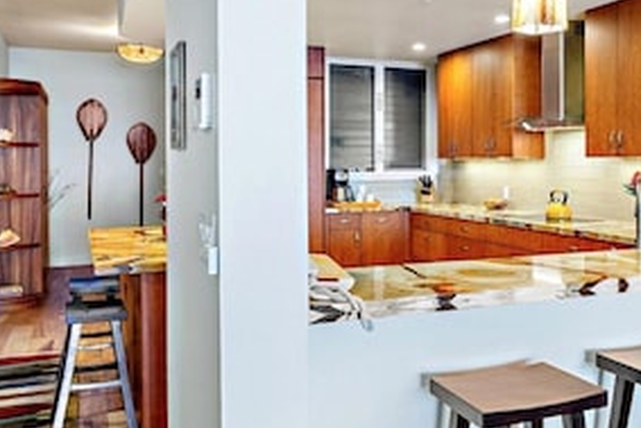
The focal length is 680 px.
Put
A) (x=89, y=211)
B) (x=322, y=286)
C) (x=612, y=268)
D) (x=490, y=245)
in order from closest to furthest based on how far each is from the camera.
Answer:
1. (x=322, y=286)
2. (x=612, y=268)
3. (x=490, y=245)
4. (x=89, y=211)

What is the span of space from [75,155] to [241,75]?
22.6 ft

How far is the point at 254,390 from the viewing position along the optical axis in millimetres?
1404

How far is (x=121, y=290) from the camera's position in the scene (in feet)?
12.9

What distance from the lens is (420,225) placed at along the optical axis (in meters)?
6.24

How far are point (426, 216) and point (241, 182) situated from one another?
484 centimetres

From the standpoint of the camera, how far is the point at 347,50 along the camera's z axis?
607 centimetres

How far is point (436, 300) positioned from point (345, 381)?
35 cm

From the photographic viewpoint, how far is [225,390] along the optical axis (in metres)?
1.39

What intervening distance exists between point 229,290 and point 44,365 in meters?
3.62

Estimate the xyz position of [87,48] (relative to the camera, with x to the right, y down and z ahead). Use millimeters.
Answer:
(-2402, -1762, 7547)

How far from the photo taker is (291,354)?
56.1 inches

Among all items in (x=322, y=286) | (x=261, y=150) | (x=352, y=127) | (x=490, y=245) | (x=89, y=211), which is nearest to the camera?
(x=261, y=150)

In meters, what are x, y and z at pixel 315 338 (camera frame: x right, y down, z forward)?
(0.00, 0.31, 1.78)

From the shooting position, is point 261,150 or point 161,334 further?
point 161,334

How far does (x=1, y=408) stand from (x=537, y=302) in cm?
307

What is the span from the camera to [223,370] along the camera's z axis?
1387mm

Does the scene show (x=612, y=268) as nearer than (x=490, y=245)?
Yes

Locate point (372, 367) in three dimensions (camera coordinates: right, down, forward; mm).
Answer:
(148, 405, 1831)

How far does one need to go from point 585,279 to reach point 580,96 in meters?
3.26

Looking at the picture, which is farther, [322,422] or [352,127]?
[352,127]

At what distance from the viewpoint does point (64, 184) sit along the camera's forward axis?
7.77 meters

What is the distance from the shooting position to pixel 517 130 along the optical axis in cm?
528
